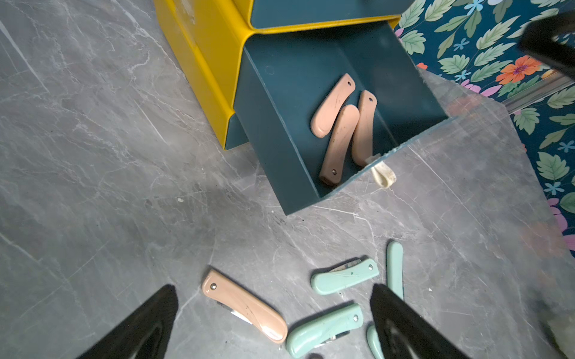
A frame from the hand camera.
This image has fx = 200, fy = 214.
Query: Can you tell how far the pink knife at pixel (246,305) is from the camera?
Result: 0.203m
Query: Can you tell how far pixel (239,317) is from the camera?
Result: 0.203m
Query: Can you tell how far pixel (110,299) is from the camera?
Result: 0.177m
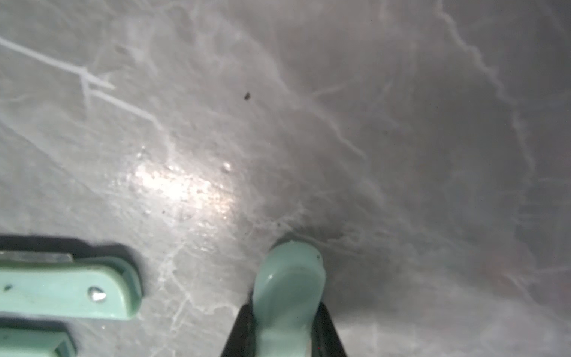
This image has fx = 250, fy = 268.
Query: Can you tell how far the mint knife at pixel (287,297) is from the camera?
Result: 0.082m
Query: Can you tell how far pixel (223,126) is from the camera?
Result: 0.072m
Query: Can you tell how far pixel (232,268) is from the camera?
Result: 0.090m
